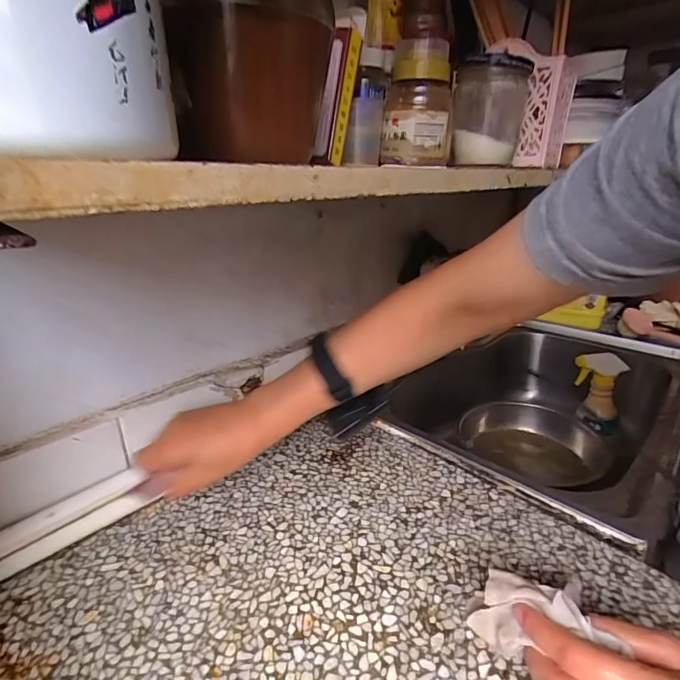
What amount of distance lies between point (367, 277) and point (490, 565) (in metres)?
0.453

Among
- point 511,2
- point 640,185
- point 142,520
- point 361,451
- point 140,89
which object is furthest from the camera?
point 511,2

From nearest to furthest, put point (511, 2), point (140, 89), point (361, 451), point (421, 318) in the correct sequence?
1. point (140, 89)
2. point (421, 318)
3. point (361, 451)
4. point (511, 2)

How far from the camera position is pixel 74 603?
13.54 inches

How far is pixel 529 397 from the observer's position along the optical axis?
934 mm

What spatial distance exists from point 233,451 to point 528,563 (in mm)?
288

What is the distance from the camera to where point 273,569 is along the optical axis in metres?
0.372

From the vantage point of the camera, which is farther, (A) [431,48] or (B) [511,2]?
(B) [511,2]

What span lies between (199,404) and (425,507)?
278 mm

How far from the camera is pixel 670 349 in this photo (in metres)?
0.765

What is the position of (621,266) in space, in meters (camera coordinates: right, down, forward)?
(0.180, -0.047, 0.267)

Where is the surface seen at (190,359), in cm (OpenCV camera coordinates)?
(-17.4, 2.3, 48.4)

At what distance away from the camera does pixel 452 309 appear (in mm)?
366

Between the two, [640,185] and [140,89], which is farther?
[640,185]

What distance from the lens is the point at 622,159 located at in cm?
23.7

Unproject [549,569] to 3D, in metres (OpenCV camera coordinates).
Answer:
(0.185, 0.203, 0.367)

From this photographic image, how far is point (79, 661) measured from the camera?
0.994 ft

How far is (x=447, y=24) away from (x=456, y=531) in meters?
0.597

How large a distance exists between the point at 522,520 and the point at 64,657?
40.6cm

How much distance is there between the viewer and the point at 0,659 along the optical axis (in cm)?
30.5

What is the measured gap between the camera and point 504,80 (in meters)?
0.427

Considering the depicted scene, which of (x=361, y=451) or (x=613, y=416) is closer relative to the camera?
(x=361, y=451)

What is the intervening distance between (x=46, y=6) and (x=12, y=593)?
0.430 meters
